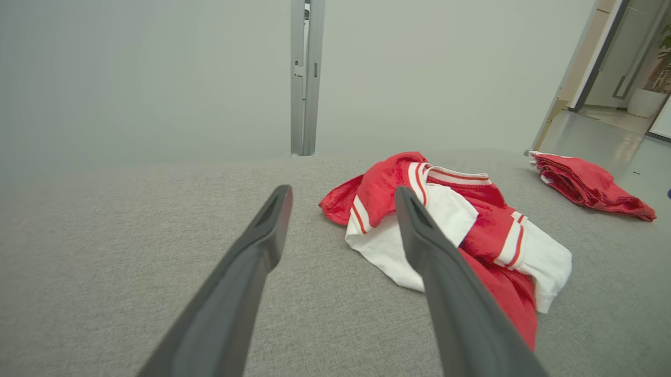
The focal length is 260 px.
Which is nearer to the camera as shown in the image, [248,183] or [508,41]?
[248,183]

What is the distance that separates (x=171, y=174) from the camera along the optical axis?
0.375 meters

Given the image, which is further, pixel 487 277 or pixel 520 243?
pixel 520 243

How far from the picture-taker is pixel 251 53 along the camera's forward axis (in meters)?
0.624

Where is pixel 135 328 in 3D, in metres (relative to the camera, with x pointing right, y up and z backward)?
(-0.149, -0.112, -0.181)

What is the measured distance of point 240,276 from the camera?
6.7 cm

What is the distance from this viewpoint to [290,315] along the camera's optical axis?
20.3cm

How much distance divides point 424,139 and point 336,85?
15.15 inches

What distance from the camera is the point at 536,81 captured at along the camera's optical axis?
3.053 ft

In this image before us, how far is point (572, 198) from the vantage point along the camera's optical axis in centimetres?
41.4

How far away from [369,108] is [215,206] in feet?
1.964

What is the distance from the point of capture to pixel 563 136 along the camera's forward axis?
2.280 m

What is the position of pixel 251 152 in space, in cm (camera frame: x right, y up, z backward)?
(-24.7, 7.9, -74.8)

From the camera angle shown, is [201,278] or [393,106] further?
[393,106]

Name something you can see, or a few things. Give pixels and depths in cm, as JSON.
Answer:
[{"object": "garment", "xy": [461, 224], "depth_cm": 25.1}]

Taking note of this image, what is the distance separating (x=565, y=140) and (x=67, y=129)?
313.8 centimetres

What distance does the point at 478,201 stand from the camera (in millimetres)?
320

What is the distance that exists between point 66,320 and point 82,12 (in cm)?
63.6
